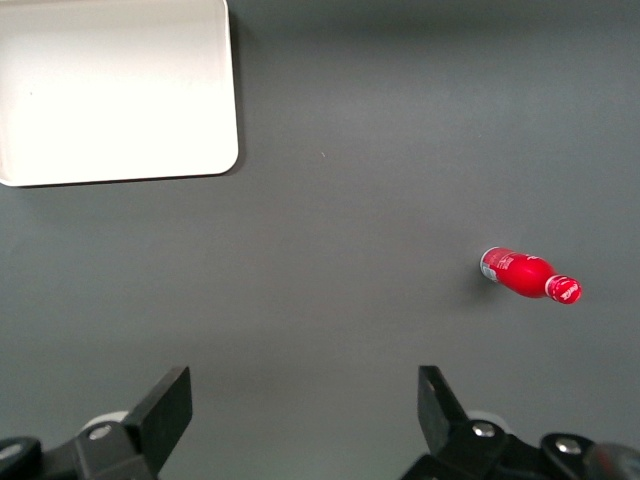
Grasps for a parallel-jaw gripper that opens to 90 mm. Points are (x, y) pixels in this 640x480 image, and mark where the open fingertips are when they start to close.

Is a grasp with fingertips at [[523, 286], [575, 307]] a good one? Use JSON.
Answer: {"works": true}

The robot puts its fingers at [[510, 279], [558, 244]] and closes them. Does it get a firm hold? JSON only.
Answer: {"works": false, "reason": "misses"}

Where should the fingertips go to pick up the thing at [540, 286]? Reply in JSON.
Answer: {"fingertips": [[530, 305], [569, 261]]}

